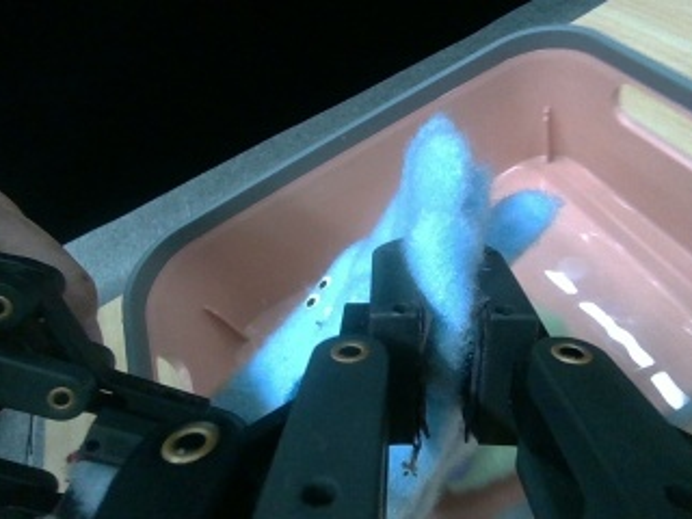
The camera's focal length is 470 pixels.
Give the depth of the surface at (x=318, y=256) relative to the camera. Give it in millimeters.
292 mm
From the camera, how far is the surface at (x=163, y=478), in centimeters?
5.0 cm
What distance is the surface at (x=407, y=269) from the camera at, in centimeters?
9.3 cm
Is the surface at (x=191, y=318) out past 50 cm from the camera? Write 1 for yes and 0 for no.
0
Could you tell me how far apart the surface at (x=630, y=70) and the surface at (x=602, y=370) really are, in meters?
0.198 m
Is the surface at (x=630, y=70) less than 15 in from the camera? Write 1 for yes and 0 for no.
1
